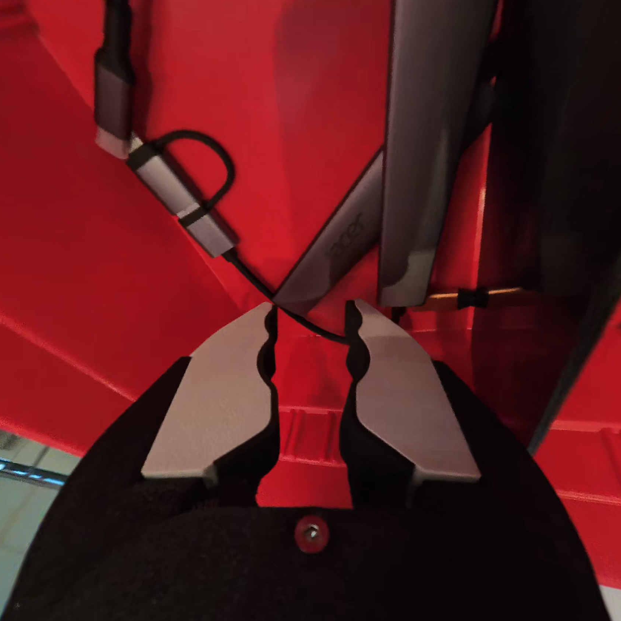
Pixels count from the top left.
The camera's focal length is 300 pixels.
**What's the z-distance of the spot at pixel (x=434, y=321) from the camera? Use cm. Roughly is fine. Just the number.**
16

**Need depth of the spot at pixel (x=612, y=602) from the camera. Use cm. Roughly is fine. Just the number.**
149

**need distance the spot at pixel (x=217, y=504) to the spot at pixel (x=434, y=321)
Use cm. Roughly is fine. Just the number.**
14

